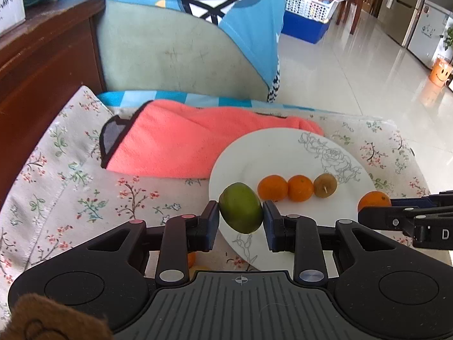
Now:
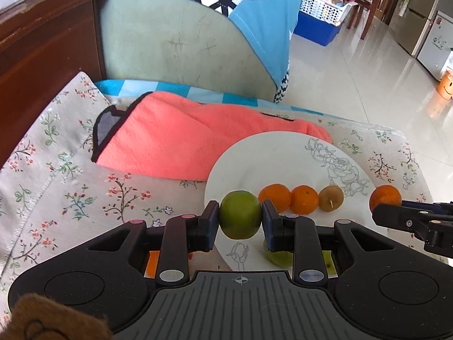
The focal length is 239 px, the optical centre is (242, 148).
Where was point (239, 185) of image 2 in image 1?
[239, 178]
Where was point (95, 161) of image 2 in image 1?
[105, 167]
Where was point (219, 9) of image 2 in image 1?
[209, 18]
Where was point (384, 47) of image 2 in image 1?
[374, 40]
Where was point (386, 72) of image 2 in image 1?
[377, 64]
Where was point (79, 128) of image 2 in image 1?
[86, 139]
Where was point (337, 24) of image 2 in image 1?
[325, 21]
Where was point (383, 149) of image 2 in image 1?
[374, 138]
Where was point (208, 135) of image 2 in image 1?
[208, 136]
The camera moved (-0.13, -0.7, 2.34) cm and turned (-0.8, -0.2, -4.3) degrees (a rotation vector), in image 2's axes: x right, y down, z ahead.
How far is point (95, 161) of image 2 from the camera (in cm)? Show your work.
Same point in image 1: (105, 167)
Lens distortion: too large to triangulate
Depth ≈ 21.8 cm
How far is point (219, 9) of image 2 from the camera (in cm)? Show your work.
Same point in image 1: (209, 18)
Lens distortion: too large to triangulate
Depth ≈ 28.9 cm
